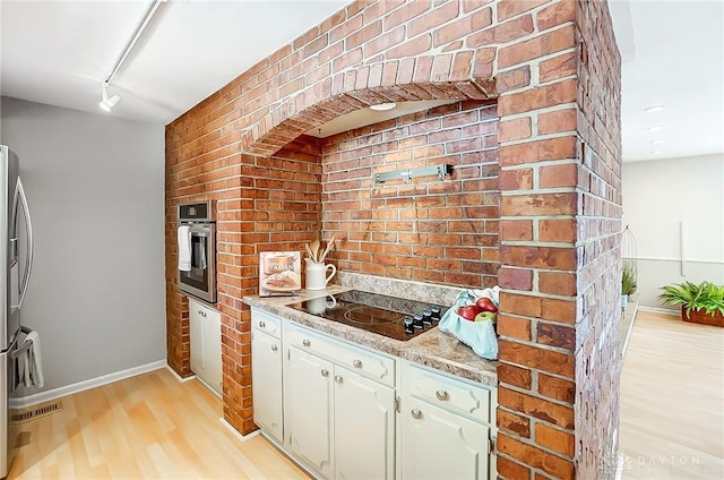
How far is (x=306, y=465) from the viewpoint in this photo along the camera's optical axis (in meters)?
2.01

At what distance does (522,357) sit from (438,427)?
514 mm

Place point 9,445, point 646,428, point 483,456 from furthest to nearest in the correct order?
point 646,428 → point 9,445 → point 483,456

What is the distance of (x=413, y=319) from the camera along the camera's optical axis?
5.78 feet

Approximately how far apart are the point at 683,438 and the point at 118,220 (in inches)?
188

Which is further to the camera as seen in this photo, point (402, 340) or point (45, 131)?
point (45, 131)

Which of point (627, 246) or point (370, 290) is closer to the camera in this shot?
point (370, 290)

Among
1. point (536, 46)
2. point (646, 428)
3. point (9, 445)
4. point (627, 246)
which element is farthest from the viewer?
point (627, 246)

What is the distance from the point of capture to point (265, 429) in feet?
7.54

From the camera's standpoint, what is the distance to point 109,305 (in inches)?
125

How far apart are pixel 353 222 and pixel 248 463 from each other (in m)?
1.71

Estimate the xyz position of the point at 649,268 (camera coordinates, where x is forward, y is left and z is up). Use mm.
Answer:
(5840, -4802, -481)

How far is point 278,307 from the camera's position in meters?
2.07

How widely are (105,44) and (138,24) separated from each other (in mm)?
388

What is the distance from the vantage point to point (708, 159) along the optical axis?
17.3 feet

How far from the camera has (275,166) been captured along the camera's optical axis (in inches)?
98.8

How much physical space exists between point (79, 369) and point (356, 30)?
11.5ft

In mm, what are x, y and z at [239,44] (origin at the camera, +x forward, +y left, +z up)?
(1911, 670, 1065)

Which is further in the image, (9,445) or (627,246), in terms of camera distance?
(627,246)

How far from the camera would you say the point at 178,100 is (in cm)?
271

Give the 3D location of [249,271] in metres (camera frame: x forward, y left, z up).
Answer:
(2.34, 0.75, -0.21)

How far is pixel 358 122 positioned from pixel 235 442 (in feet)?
7.65

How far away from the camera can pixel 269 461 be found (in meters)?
2.12
